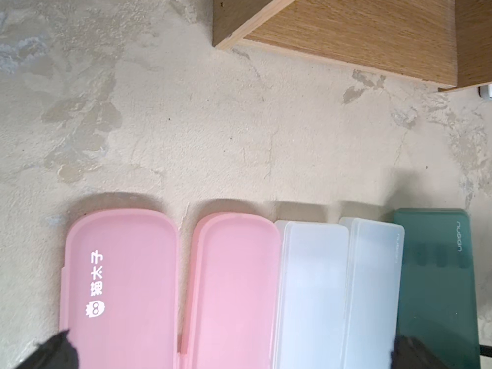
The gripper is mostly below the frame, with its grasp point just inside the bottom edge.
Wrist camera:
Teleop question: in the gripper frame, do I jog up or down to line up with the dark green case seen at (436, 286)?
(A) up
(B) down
(B) down
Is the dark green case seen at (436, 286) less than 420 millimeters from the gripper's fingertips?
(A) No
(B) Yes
(B) Yes
